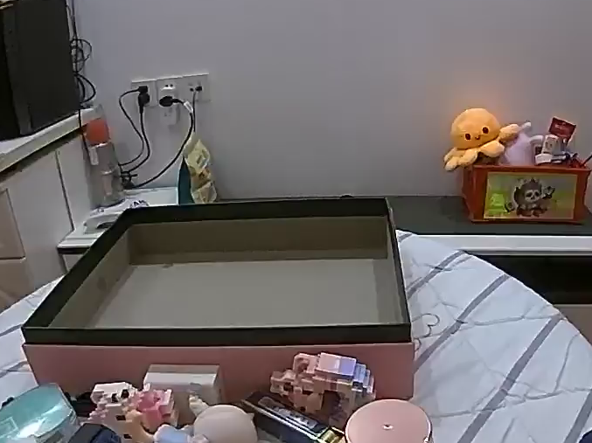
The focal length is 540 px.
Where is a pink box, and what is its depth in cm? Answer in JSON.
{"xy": [247, 284], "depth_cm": 50.3}
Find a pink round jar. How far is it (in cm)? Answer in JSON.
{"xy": [387, 434], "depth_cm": 26.4}
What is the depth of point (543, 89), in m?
1.434
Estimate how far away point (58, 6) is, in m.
1.243
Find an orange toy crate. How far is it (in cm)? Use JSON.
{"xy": [528, 194], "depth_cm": 136.0}
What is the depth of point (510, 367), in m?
0.379
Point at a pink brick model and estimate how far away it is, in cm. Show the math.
Position in the image: (329, 387)
Endpoints: (314, 417), (331, 353)
Size in the image = sqrt((331 - 314)^2 + (417 - 353)^2) = 66 px
Physical size: about 4.2 cm
Depth = focal length * physical size / size in the image = 540 * 4.2 / 66 = 34.4 cm
